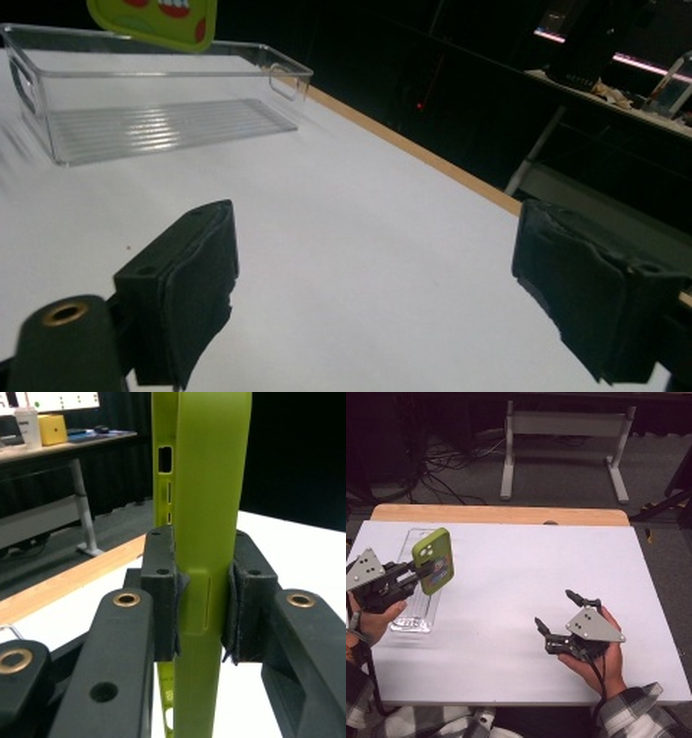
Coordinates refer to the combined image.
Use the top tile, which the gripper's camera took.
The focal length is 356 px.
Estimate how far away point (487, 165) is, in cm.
173.9
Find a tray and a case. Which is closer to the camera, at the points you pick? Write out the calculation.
Tray: at (162, 123), depth ≈ 32.6 cm
Case: at (156, 17), depth ≈ 23.2 cm
Depths: 23.2 < 32.6
Closer: case
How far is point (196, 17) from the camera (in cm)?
23.6
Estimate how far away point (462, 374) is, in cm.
21.9
